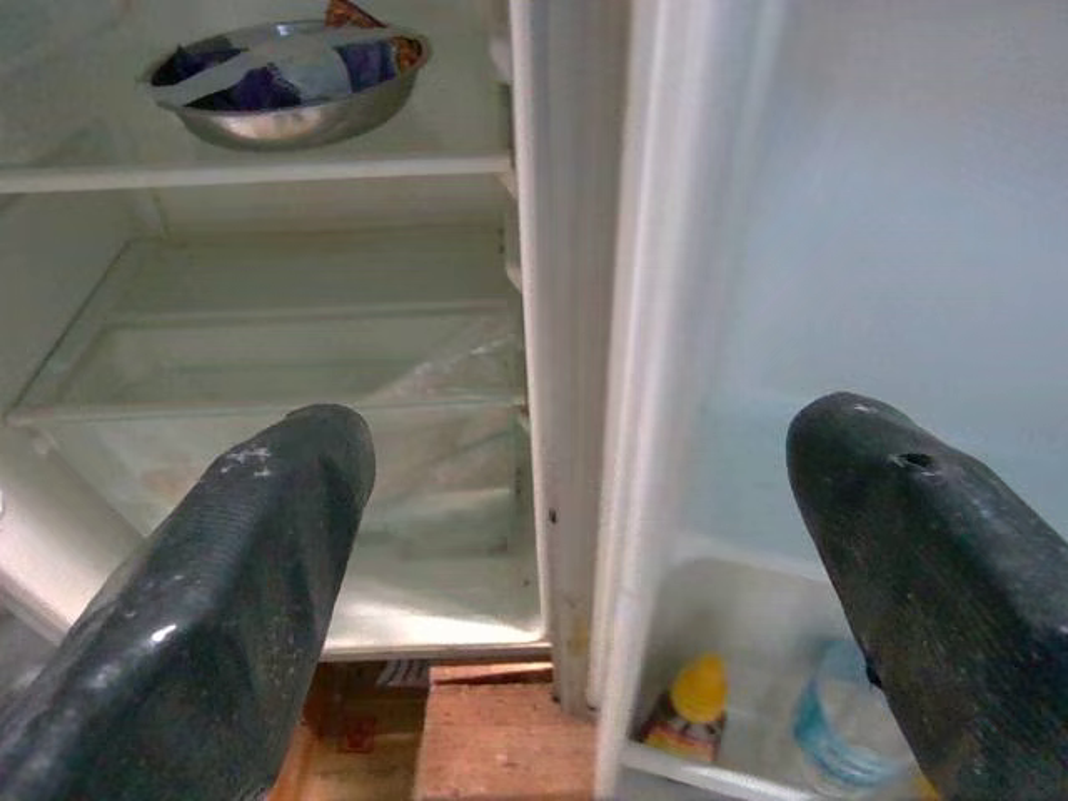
<question>Which horizontal direction does the bottle take toward the metal bowl seen at column 331, row 120 in this image, right or left?</question>
<answer>Left</answer>
<question>If the robot picked up the ribbed yellow cap seen at column 698, row 691, which horizontal direction would it need to carry it to reach the metal bowl seen at column 331, row 120?</question>
<answer>Left</answer>
<question>Is the 0.7 inches opening of the gripper too small for the bottle? Reply YES or NO.</question>
<answer>YES</answer>
<question>As seen in the frame, should the metal bowl seen at column 331, row 120 be carried up or down to reach the ribbed yellow cap seen at column 698, row 691?</question>
<answer>Down</answer>
<question>Based on the image, is the ribbed yellow cap seen at column 698, row 691 less than 0.56 inches across? Reply YES or NO.</question>
<answer>NO</answer>
